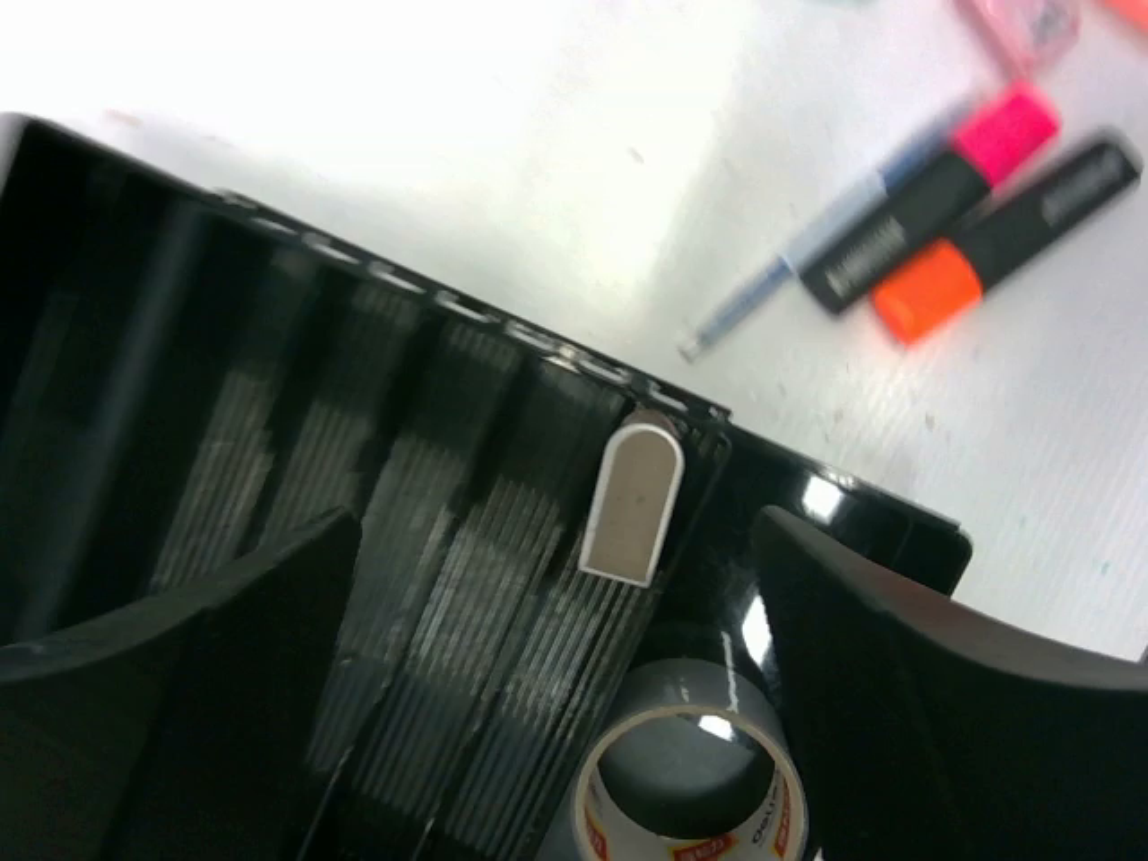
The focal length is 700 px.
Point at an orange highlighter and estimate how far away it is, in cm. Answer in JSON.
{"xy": [946, 278], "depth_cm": 26.2}
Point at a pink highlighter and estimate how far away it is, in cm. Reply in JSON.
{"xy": [1030, 34], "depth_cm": 25.7}
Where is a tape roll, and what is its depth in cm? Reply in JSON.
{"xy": [678, 689], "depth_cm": 25.9}
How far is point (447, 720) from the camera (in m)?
0.30
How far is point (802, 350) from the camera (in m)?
0.28
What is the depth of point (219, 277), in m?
0.28
